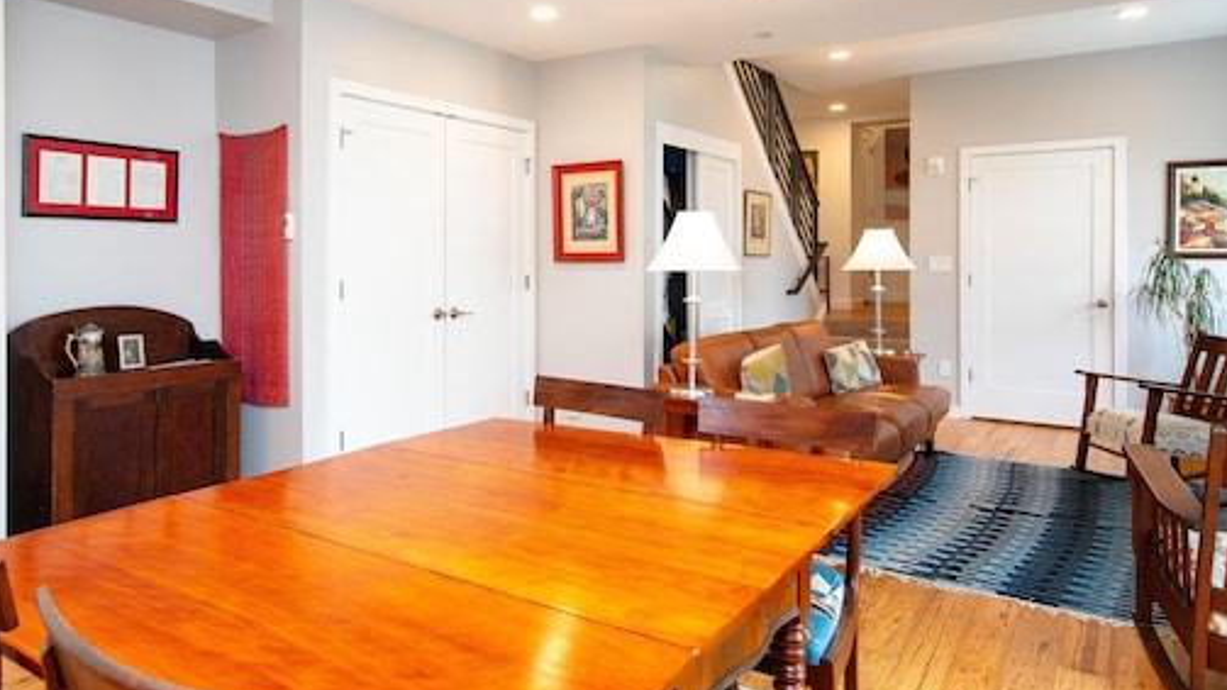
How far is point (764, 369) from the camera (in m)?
4.281
